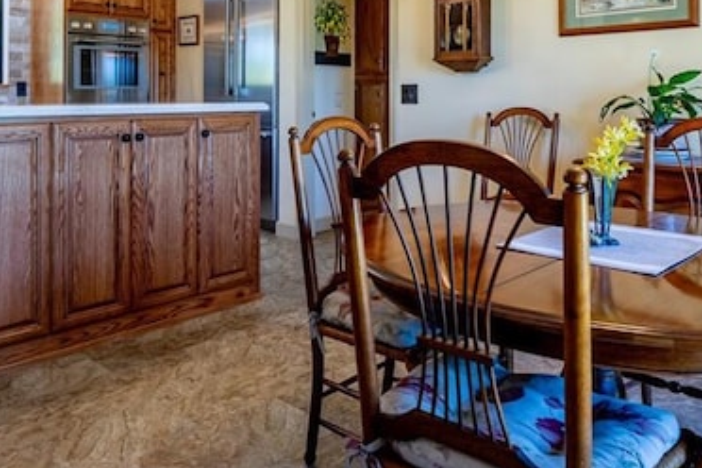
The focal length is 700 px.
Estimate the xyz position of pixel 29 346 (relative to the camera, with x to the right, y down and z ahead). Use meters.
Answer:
(-1.32, 0.46, 2.78)

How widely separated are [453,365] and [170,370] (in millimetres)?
1803

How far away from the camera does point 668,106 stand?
10.5ft

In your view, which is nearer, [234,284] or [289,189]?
[234,284]

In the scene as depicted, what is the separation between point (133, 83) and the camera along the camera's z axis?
6091mm

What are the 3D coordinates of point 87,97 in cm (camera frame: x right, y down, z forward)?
(-221, -115, 575)

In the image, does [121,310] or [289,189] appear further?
[289,189]

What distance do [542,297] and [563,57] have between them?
3.00 meters

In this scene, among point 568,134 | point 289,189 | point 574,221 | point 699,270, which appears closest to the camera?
point 574,221

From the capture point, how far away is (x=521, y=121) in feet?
13.3

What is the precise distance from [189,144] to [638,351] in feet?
8.42

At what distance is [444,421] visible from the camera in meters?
1.21

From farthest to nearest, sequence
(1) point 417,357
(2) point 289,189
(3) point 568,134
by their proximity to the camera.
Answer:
(2) point 289,189 → (3) point 568,134 → (1) point 417,357

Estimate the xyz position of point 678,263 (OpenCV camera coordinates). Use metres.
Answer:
(0.68, 0.06, 1.51)

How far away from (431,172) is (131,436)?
114 inches

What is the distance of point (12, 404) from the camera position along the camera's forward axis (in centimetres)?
243

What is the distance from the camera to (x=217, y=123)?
11.3 ft

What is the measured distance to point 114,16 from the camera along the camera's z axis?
5859 millimetres

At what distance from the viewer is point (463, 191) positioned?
4.44m

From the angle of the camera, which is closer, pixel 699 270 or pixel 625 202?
pixel 699 270

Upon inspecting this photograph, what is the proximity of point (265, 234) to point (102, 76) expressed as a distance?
6.37 ft

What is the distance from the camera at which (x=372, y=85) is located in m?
6.18

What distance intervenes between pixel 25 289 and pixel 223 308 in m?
1.09
